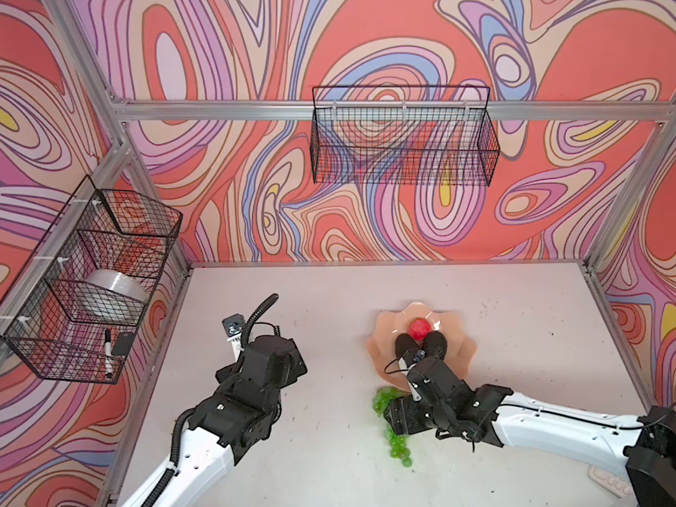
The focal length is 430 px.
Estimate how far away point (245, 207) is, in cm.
113.3
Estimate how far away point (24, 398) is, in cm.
69.4
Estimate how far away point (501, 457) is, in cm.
87.6
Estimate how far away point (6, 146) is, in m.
0.662
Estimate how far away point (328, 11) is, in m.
0.811
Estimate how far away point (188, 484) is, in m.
0.475
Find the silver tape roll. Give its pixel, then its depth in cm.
(114, 293), 70.8 cm
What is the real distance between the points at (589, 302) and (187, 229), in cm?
111.5
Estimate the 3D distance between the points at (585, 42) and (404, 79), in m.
0.354
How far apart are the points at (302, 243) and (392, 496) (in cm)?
71.1
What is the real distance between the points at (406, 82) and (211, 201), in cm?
56.7
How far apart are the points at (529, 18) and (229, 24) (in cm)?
57.5
